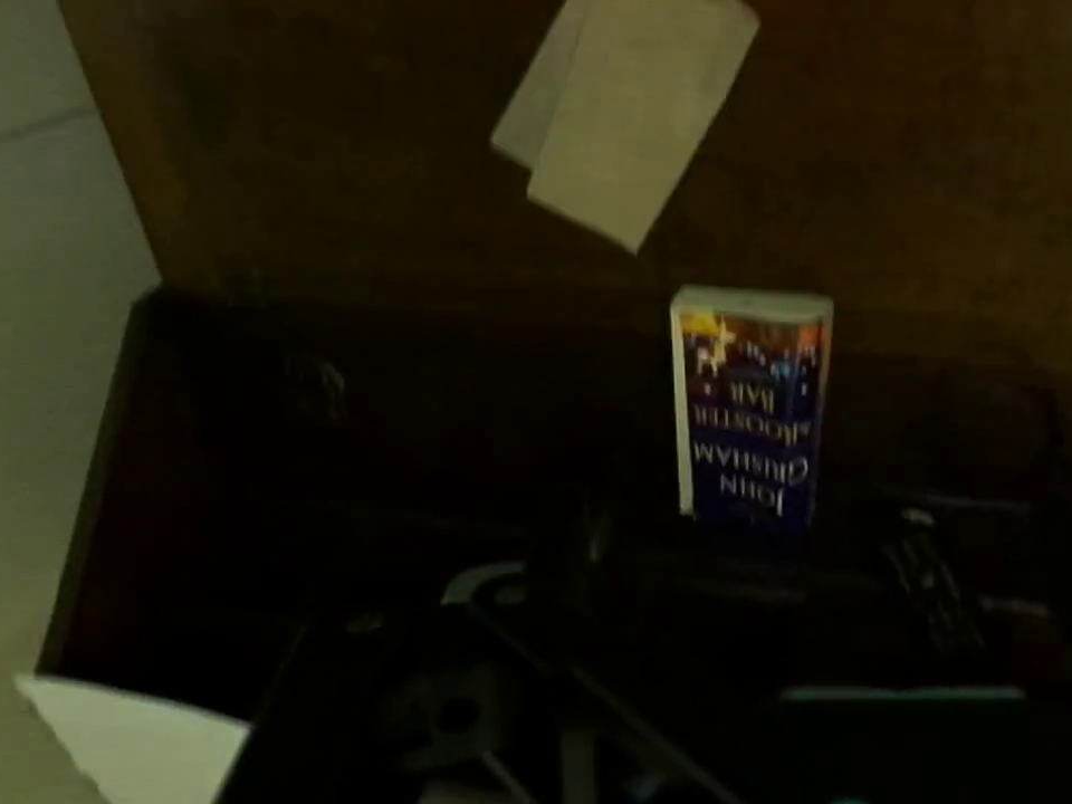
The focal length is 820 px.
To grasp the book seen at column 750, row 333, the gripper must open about 104 millimetres.
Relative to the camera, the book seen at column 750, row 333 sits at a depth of 547 millimetres.
